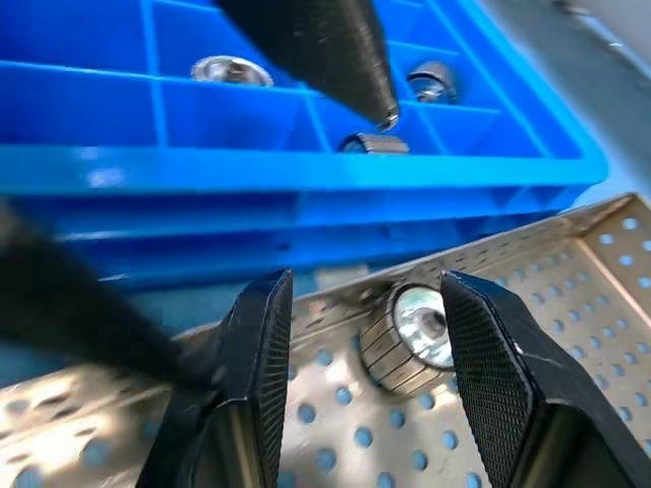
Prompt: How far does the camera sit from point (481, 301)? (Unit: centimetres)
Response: 7.8 centimetres

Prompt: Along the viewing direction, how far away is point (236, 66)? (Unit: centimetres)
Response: 16.0 centimetres

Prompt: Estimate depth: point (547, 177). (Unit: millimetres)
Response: 152 millimetres

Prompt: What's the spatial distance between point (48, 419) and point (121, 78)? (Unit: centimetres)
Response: 9.9 centimetres

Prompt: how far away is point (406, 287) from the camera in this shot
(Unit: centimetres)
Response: 13.9 centimetres

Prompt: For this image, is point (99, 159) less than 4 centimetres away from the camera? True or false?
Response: false

